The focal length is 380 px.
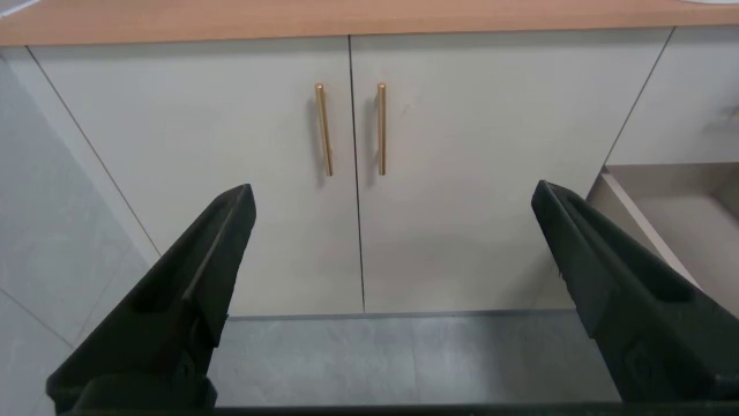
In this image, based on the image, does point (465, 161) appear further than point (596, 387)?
No

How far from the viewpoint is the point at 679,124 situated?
54.3cm

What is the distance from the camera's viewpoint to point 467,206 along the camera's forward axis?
0.64 m

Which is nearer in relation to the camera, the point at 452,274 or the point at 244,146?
the point at 244,146

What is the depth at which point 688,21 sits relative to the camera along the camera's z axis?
0.44m

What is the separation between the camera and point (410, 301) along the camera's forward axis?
2.814 feet

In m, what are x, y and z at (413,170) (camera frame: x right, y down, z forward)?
(0.070, -0.062, 0.581)

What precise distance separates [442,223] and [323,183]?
0.23m

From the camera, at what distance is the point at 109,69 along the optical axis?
461 millimetres

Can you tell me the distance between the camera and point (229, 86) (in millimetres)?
476

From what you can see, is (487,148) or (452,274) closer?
(487,148)

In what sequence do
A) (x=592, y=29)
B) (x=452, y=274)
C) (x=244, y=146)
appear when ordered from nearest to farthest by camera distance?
(x=592, y=29) < (x=244, y=146) < (x=452, y=274)

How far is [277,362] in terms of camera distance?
915 mm

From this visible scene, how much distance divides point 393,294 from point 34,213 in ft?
2.05

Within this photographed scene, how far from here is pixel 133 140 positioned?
53.1 cm

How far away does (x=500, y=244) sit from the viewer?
28.32 inches

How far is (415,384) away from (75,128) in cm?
82.0

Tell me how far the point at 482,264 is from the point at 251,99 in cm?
53.4

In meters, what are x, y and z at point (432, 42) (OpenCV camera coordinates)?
(0.076, -0.199, 0.443)

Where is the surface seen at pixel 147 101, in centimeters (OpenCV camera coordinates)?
(-29.0, -14.3, 49.0)

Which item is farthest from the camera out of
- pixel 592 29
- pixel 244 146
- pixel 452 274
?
pixel 452 274

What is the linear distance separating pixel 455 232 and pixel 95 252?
621 millimetres

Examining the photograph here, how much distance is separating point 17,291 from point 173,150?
0.26m
